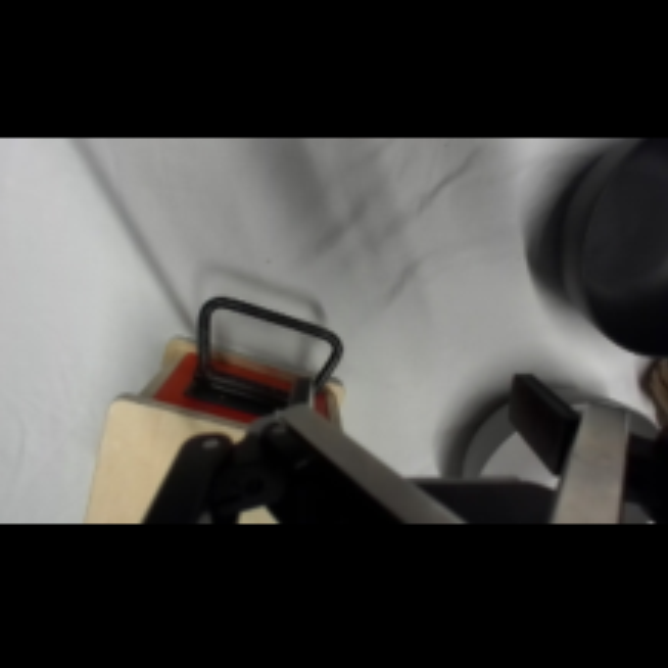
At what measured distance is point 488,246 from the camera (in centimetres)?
30.3

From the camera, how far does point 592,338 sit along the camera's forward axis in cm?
33.7

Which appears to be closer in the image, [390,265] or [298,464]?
[298,464]

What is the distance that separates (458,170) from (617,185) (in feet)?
0.430

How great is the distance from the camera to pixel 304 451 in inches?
3.79

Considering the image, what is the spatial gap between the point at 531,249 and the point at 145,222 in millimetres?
306

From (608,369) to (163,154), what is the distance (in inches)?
16.59

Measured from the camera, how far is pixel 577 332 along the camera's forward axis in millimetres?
334

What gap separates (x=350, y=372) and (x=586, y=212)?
210mm

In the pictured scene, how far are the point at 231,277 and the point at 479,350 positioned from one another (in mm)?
224

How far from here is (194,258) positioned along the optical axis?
0.947 ft

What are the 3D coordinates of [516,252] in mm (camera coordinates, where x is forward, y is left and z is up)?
(307, -152, 68)

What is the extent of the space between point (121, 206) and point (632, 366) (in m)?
0.463

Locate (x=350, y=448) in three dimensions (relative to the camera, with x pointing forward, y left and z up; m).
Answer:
(0.090, -0.004, -0.028)

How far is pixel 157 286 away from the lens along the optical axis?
293 millimetres

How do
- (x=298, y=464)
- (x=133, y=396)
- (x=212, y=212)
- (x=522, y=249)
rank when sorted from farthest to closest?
(x=522, y=249) → (x=212, y=212) → (x=133, y=396) → (x=298, y=464)

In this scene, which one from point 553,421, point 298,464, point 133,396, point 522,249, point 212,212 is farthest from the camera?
point 522,249

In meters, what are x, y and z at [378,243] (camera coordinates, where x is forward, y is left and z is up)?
(0.296, -0.035, 0.072)

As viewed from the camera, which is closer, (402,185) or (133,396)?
(133,396)

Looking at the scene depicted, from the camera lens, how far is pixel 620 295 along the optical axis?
1.042 ft

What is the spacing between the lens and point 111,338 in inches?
11.92

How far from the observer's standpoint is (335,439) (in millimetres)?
94

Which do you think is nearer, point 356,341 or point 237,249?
point 237,249
